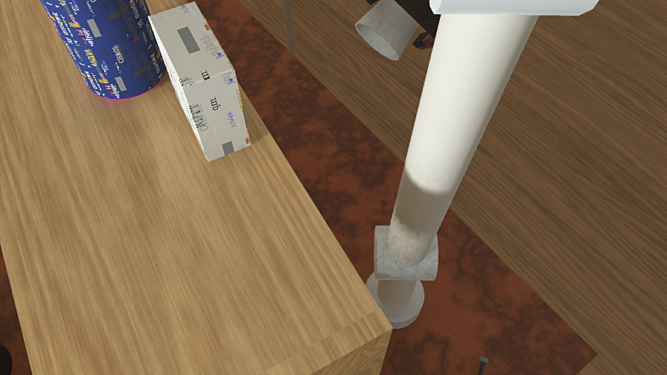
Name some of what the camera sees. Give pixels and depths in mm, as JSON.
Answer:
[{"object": "cup", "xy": [388, 28], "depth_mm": 715}, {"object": "box", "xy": [202, 79], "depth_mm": 330}]

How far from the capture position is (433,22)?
1.953 ft

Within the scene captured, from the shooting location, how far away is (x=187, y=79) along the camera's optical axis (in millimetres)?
330

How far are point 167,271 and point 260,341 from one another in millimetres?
78

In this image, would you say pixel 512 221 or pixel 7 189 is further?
pixel 512 221

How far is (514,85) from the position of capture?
203.0 centimetres

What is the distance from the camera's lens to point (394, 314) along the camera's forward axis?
2.269 ft

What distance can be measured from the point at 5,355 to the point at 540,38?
83.21 inches

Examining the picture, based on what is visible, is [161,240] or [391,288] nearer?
[161,240]

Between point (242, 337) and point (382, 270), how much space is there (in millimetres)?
281

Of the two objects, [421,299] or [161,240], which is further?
[421,299]

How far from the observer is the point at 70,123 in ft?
1.36

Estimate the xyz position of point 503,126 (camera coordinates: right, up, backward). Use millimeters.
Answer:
(611, 218, -1923)

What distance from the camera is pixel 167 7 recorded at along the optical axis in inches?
19.18

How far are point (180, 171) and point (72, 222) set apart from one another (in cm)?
7.9

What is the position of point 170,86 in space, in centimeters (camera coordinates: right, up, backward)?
(-13.2, 8.2, -43.4)

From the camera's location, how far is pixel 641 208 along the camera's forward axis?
173.9cm

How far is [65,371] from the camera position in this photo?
31.3 centimetres
